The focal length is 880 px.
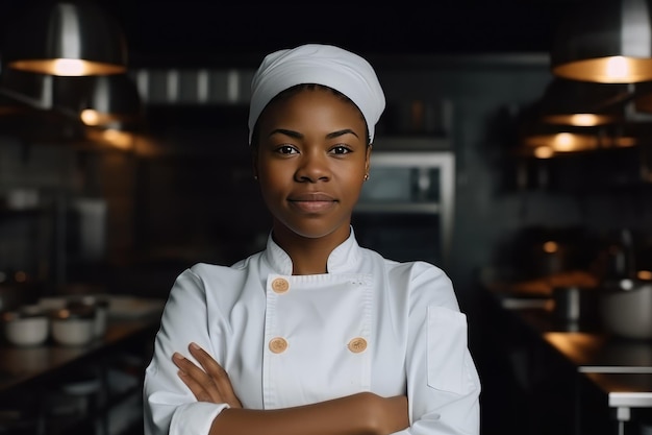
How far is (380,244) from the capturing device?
17.8ft

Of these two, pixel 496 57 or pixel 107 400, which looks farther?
pixel 496 57

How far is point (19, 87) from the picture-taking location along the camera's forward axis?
3.54 metres

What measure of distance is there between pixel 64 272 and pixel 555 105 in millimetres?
3359

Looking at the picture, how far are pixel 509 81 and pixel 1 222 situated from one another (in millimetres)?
3185

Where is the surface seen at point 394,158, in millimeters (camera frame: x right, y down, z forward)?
(416, -362, 5344)

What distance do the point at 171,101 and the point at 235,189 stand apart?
693 mm

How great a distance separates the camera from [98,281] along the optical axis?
5680mm

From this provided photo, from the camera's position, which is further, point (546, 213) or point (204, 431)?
point (546, 213)

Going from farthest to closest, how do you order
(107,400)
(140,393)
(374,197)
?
(374,197) → (140,393) → (107,400)

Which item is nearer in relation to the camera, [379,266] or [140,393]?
[379,266]

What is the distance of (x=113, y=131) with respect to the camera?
5.48m

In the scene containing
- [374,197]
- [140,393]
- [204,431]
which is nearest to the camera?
[204,431]

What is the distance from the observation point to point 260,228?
18.1 ft

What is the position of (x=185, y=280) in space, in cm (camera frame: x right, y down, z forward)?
(-24, 11, 151)

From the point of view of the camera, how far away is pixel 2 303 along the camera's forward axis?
3324mm

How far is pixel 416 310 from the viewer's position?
1454mm

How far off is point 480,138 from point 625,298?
9.74 feet

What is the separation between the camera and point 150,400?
1402 millimetres

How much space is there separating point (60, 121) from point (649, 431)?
3383 mm

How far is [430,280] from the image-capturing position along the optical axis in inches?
58.7

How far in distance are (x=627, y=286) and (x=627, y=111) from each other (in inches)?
42.1

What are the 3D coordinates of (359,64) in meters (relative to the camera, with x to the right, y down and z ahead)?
(0.06, -0.26, 1.47)
